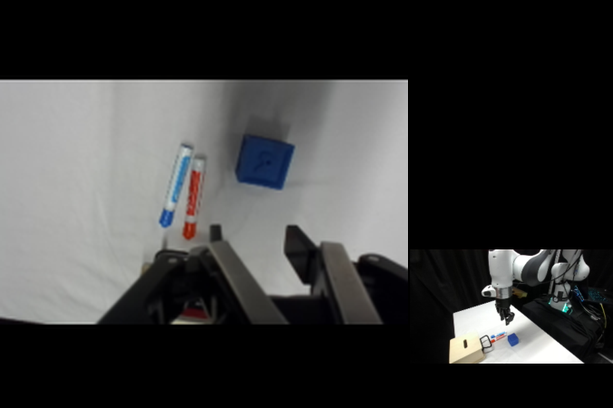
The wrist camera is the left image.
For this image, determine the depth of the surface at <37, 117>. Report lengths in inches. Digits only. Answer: 12.7
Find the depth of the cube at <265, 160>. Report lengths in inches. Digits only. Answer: 10.5
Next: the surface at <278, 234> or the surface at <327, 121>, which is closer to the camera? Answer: surface at <327, 121>
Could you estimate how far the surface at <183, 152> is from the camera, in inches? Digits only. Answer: 12.2
